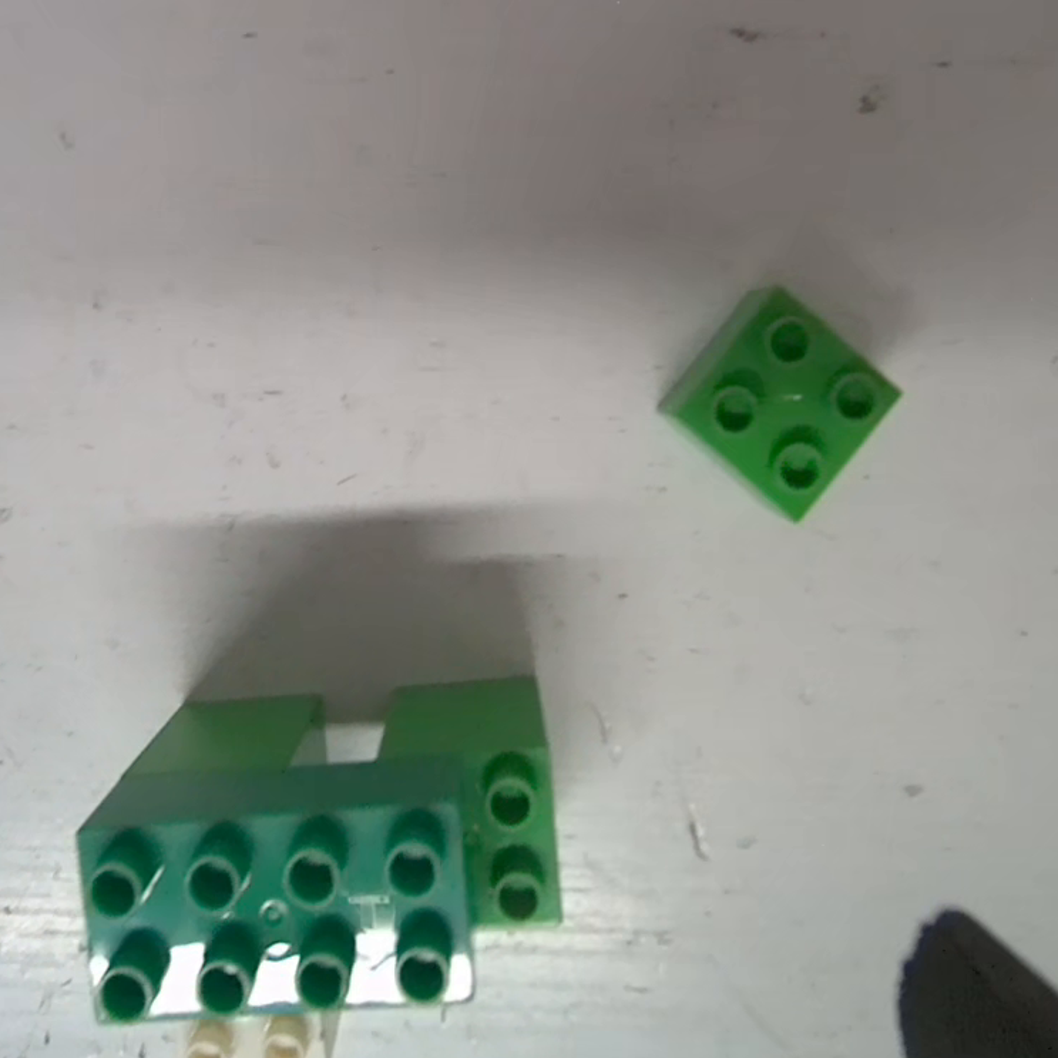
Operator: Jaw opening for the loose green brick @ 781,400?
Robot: 3.5cm or so.
